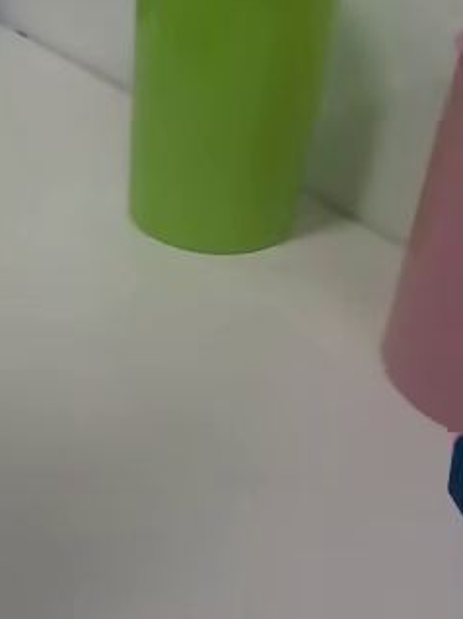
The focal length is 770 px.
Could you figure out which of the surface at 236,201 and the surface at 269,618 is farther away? surface at 236,201
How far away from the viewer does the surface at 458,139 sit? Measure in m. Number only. 0.434
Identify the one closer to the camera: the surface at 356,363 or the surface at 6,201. surface at 356,363
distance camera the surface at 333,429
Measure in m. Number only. 0.484
